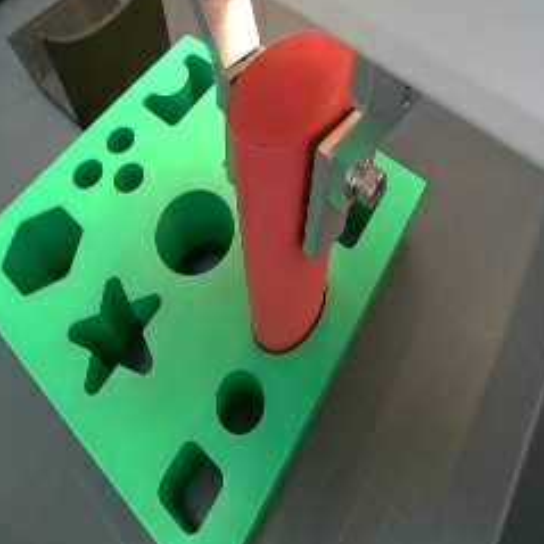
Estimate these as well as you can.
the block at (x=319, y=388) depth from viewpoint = 7.5 inches
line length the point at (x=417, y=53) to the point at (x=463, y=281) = 9.4 inches
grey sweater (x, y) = no grey sweater in this image
